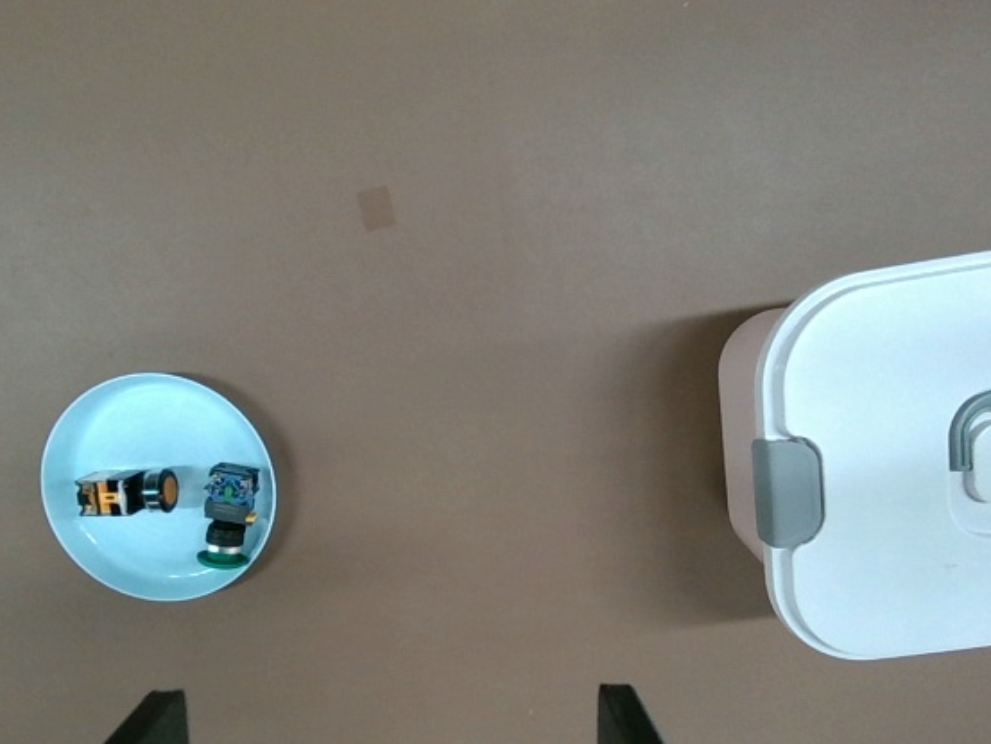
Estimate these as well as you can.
(1) distance from camera to the orange switch, in cm? Number only.
Solution: 52.0
(2) For alignment with the orange switch, is a rightward move of the end effector required? (Y/N)
Solution: N
